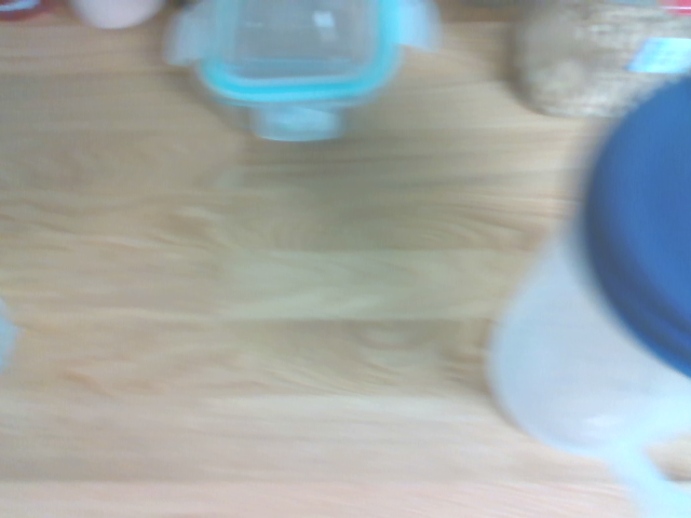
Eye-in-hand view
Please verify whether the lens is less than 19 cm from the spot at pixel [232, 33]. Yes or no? no
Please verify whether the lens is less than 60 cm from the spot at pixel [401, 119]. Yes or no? yes
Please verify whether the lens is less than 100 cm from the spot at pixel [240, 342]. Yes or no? yes
